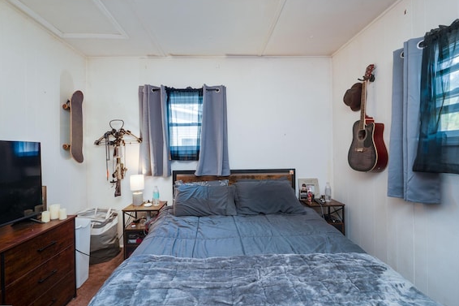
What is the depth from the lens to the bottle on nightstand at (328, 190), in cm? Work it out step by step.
Edges: (327, 182), (328, 201)
Physical span parallel to the image plane: about 25.6 cm
Apparent span = sqrt((328 - 327)^2 + (201 - 182)^2) = 19 px
Focal length: about 200 px
Distance from the camera = focal length * physical span / apparent span = 200 * 25.6 / 19 = 269.5 cm
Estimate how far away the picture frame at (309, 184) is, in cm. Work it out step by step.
Edges: (298, 188), (319, 188)
Physical span parallel to the image plane: about 29.5 cm
Apparent span = 319 - 298 = 21 px
Distance from the camera = focal length * physical span / apparent span = 200 * 29.5 / 21 = 281.0 cm
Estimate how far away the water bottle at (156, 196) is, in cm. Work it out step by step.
Edges: (155, 185), (155, 205)
Physical span parallel to the image plane: about 25.4 cm
Apparent span = 205 - 185 = 20 px
Distance from the camera = focal length * physical span / apparent span = 200 * 25.4 / 20 = 254.0 cm
